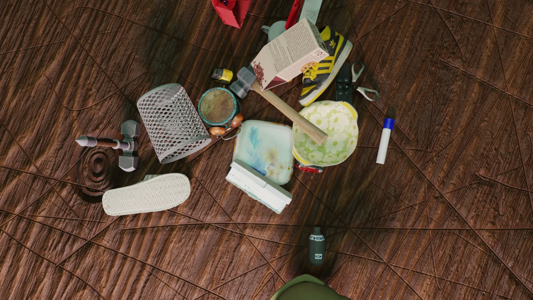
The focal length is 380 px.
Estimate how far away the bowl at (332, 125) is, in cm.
111.3
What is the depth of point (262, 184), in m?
1.060
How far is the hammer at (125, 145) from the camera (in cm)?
101.2
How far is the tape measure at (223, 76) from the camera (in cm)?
113.1
